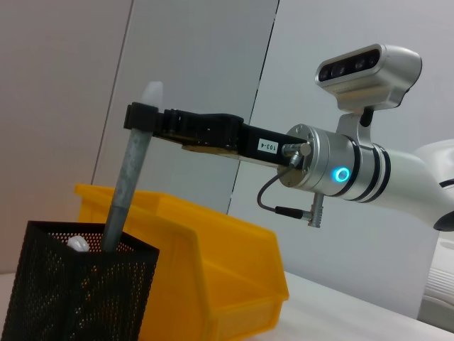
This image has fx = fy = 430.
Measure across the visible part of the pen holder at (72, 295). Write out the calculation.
Real span ≈ 9.6 cm
Opposite edges: (15, 274), (145, 303)
Span in pixels = sqrt((145 - 15)^2 + (303 - 274)^2) = 133 px
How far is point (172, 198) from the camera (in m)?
0.581
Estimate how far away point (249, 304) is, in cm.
41.3
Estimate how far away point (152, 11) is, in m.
0.607
